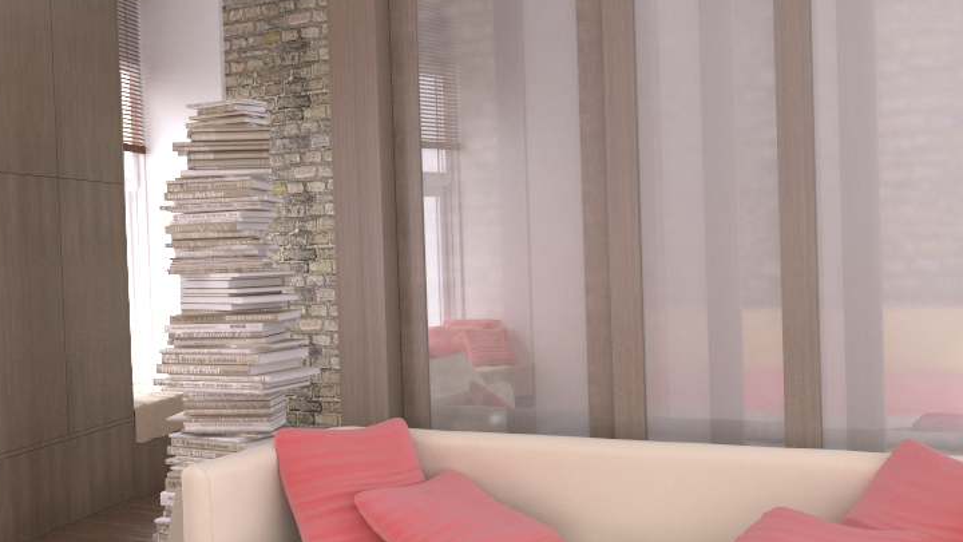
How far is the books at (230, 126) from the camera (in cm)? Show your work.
Edge pixels: (194, 128), (266, 125)
Actual size ~ 33.1 cm
Apparent size = sqrt((266 - 194)**2 + (128 - 125)**2) = 72 px
Focal length ~ 1190 px
Depth = focal length * actual size / apparent size = 1190 * 33.1 / 72 = 547.1 cm
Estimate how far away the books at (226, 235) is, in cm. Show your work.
Edge pixels: (170, 236), (266, 235)
Actual size ~ 44.1 cm
Apparent size = sqrt((266 - 170)**2 + (236 - 235)**2) = 96 px
Depth = focal length * actual size / apparent size = 1190 * 44.1 / 96 = 546.7 cm
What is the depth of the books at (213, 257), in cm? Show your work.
Edge pixels: (170, 257), (264, 256)
Actual size ~ 43.3 cm
Apparent size = sqrt((264 - 170)**2 + (257 - 256)**2) = 94 px
Depth = focal length * actual size / apparent size = 1190 * 43.3 / 94 = 548.2 cm
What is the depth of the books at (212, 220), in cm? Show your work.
Edge pixels: (169, 220), (268, 223)
Actual size ~ 45.3 cm
Apparent size = sqrt((268 - 169)**2 + (223 - 220)**2) = 99 px
Depth = focal length * actual size / apparent size = 1190 * 45.3 / 99 = 544.5 cm
